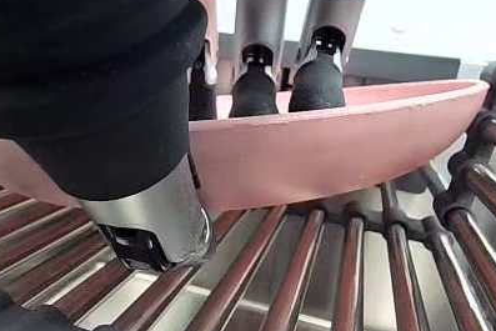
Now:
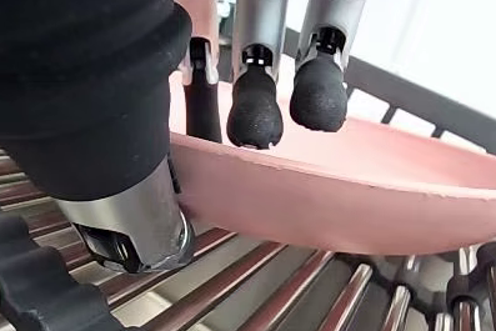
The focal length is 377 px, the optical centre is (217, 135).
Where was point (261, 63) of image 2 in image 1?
on the gripper
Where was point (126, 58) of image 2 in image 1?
on the gripper
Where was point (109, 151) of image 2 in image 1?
on the gripper
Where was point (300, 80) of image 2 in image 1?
on the gripper
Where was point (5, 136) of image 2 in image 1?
on the gripper
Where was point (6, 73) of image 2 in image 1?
on the gripper
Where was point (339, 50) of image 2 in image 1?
on the gripper
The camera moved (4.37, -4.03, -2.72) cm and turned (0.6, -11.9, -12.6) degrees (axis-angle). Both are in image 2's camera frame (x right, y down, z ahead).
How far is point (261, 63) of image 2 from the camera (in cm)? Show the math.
Same point in image 1: it moves with the camera, so can't triangulate
Estimated depth ≈ 15.4 cm
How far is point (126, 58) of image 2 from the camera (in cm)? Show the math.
Same point in image 1: it moves with the camera, so can't triangulate
Estimated depth ≈ 5.5 cm
